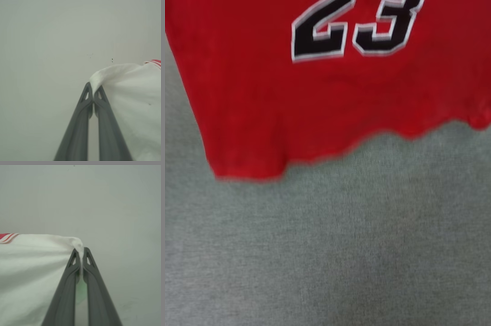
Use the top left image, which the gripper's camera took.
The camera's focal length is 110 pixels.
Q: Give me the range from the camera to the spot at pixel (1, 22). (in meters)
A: The spot at pixel (1, 22) sits about 0.423m away.
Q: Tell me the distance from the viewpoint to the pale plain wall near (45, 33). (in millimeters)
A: About 427mm from the camera.
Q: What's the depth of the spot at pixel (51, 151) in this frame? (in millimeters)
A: 448mm, roughly.
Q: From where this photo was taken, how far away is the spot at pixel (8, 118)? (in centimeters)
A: Around 43.2cm.
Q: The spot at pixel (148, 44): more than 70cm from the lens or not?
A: Nope.
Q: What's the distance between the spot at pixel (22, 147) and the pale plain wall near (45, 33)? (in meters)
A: Approximately 0.435m.
